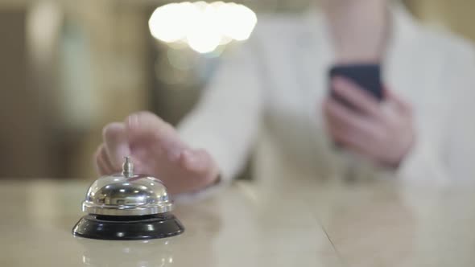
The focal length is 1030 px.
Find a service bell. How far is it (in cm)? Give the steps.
Pixel: (127, 208)
Endpoints: (82, 208), (172, 207)
Size in the image = sqrt((172 - 82)^2 + (208 - 207)^2) = 90 px
Actual size: about 7.0 cm
Depth = focal length * actual size / size in the image = 1030 * 7.0 / 90 = 80.1 cm
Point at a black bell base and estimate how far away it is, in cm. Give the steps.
Pixel: (128, 227)
Endpoints: (72, 228), (182, 226)
Size in the image = sqrt((182 - 72)^2 + (228 - 226)^2) = 110 px
Actual size: about 8.6 cm
Depth = focal length * actual size / size in the image = 1030 * 8.6 / 110 = 80.5 cm
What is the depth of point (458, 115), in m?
1.643
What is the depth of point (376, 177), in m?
1.598
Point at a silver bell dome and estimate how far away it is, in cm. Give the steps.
Pixel: (127, 195)
Endpoints: (86, 195), (167, 194)
Size in the image = sqrt((167 - 86)^2 + (195 - 194)^2) = 81 px
Actual size: about 6.3 cm
Depth = focal length * actual size / size in the image = 1030 * 6.3 / 81 = 80.1 cm
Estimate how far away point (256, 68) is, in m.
1.752
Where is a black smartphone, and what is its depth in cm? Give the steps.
Pixel: (359, 78)
Endpoints: (329, 73), (381, 82)
Size in the image = sqrt((381 - 329)^2 + (82 - 73)^2) = 53 px
Actual size: about 7.1 cm
Depth = focal length * actual size / size in the image = 1030 * 7.1 / 53 = 138.0 cm
